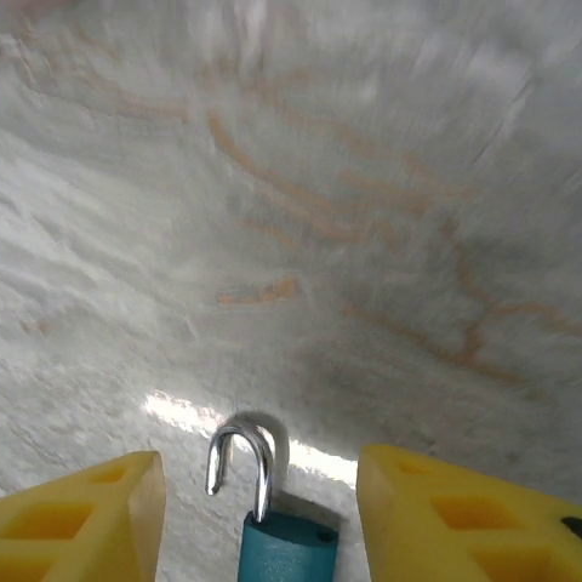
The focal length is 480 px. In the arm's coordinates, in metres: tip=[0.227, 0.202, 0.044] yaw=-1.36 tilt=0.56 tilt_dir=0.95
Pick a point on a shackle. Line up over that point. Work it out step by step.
Shackle: pixel (244, 455)
Going straight down, the gripper lands at: (309, 421)
Offset right in the image ≈ -0.020 m
Offset up in the image ≈ -0.011 m
Image right, in the arm's axes = (cos(yaw), sin(yaw)) = (cos(-1.36), sin(-1.36)) = (0.209, -0.978)
Image up, in the arm's axes = (-sin(yaw), cos(yaw)) = (0.978, 0.209)
Move = offset right × image right + offset up × image up = -0.020 × (0.209, -0.978) + (-0.011) × (0.978, 0.209) = (-0.015, 0.017) m
Goal = tip + move = (0.227, 0.202) + (-0.015, 0.017) = (0.212, 0.219) m
Length of the move = √((-0.015)² + 0.017²) = 0.023 m
Lined up already (within 0.02 m)? 0.023 ≥ 0.02, so no
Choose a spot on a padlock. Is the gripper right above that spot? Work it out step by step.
Padlock: pixel (284, 548)
Going straight down, the gripper lands at: (309, 421)
Offset right in the image ≈ -0.004 m
Offset up in the image ≈ -0.029 m
Image right, in the arm's axes = (cos(yaw), sin(yaw)) = (cos(-1.36), sin(-1.36)) = (0.209, -0.978)
Image up, in the arm's axes = (-sin(yaw), cos(yaw)) = (0.978, 0.209)
Move = offset right × image right + offset up × image up = -0.004 × (0.209, -0.978) + (-0.029) × (0.978, 0.209) = (-0.029, -0.002) m
Goal = tip + move = (0.227, 0.202) + (-0.029, -0.002) = (0.198, 0.200) m
Length of the move = √((-0.029)² + (-0.002)²) = 0.029 m
Lined up (within 0.02 m)? 0.029 ≥ 0.02, so no
